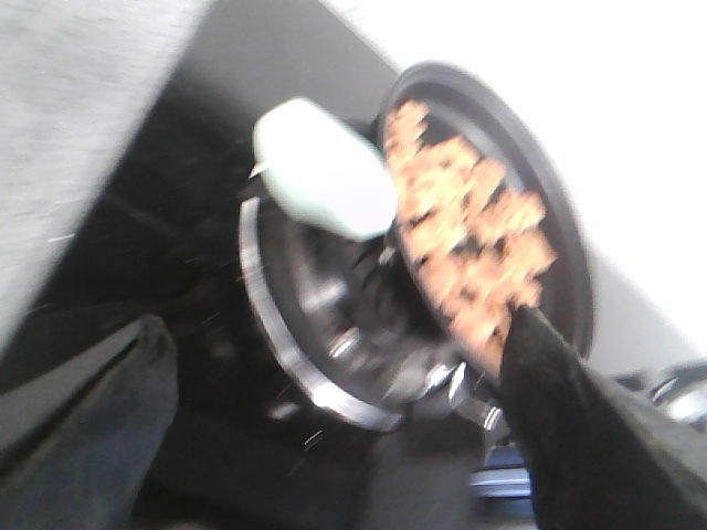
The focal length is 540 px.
Query: please estimate depth for the surface at (126, 148)
Result: Along the camera's viewing axis, the surface at (126, 148) is 0.242 m out.
Query: Is the surface at (487, 138) further back in the scene than the surface at (520, 441)? Return a boolean.
Result: True
Query: Order the surface at (536, 256) and the surface at (188, 154) by distance to the camera: which is closest?
Result: Of the two, the surface at (536, 256) and the surface at (188, 154), the one nearest the camera is the surface at (188, 154).
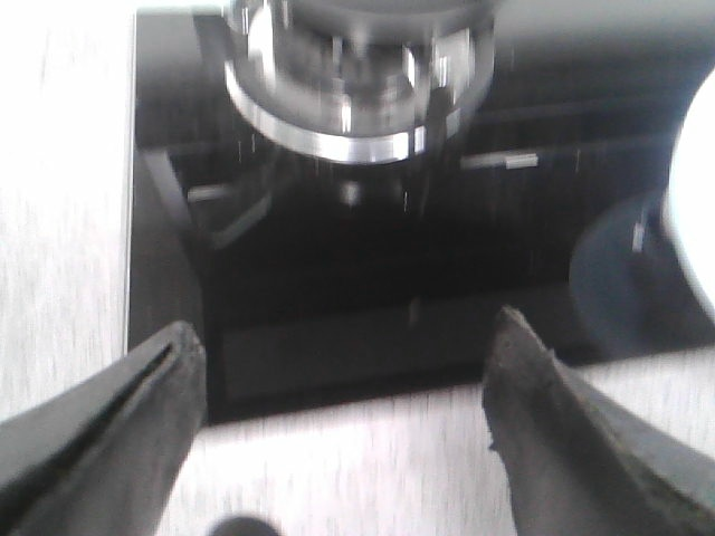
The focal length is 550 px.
Query: please estimate depth for the surface at (623, 343)
Result: Along the camera's viewing axis, the surface at (623, 343) is 0.283 m out.
Query: Is the surface at (597, 383) further back in the scene than the surface at (631, 98)? Return a boolean.
Result: False
Query: Order the surface at (404, 375) and the surface at (183, 175) by distance to the camera: which is closest?
Result: Of the two, the surface at (404, 375) and the surface at (183, 175), the one nearest the camera is the surface at (404, 375).
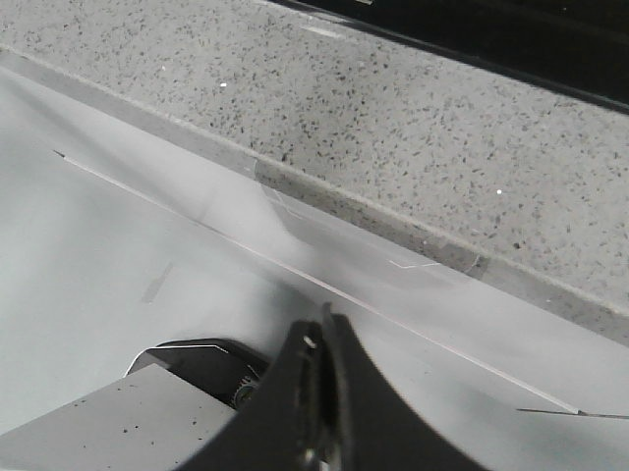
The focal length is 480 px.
Query: please estimate depth for the surface at (417, 432)
Result: Along the camera's viewing axis, the surface at (417, 432) is 0.069 m out.
Query: Is the surface at (437, 220) further back in the scene than the surface at (43, 78)? Return a boolean.
Result: False
